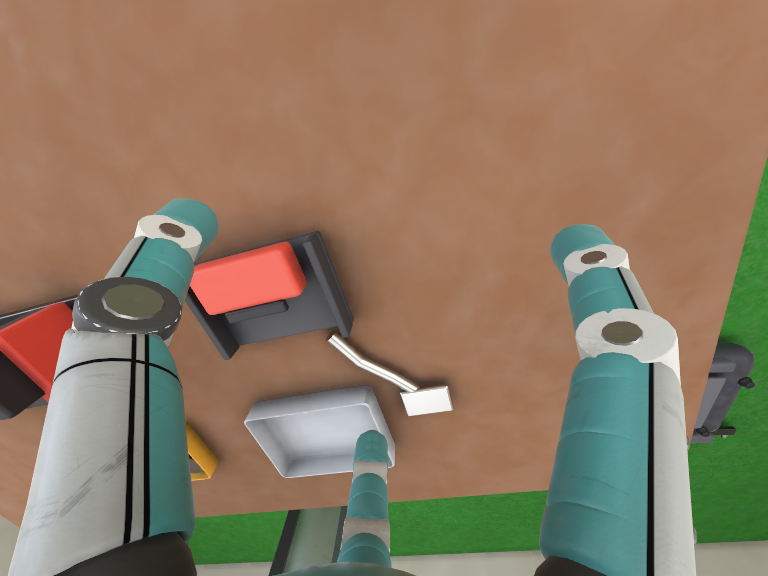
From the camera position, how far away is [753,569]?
1746 millimetres

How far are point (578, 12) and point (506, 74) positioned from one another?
51 mm

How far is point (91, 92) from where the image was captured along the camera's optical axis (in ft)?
0.77

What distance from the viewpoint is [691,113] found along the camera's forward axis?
0.21m

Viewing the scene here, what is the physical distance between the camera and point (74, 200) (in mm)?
277

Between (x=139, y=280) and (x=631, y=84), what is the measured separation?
30.0cm

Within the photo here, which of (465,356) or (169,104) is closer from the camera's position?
(169,104)

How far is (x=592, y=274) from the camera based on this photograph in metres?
0.09

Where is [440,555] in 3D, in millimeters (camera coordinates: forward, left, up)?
(2196, -411, -1944)

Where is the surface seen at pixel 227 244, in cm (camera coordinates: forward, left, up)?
(28.7, 14.9, 4.1)

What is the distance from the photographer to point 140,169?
10.22 inches

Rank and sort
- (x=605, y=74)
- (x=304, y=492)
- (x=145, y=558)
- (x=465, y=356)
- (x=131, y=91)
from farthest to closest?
(x=304, y=492)
(x=465, y=356)
(x=131, y=91)
(x=605, y=74)
(x=145, y=558)

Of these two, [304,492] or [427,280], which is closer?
[427,280]

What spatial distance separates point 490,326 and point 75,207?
0.41 metres

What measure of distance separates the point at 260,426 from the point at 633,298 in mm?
422

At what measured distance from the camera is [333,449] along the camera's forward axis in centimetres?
41.9

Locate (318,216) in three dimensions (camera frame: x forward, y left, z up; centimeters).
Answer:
(26.8, 5.8, 6.3)

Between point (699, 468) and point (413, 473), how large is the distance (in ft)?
6.76

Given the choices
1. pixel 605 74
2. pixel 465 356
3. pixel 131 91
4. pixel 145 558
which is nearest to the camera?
pixel 145 558

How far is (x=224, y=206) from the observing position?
10.62 inches

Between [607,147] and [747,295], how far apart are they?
1.46 m

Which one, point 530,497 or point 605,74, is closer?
point 605,74

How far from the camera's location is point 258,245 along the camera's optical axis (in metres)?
0.28
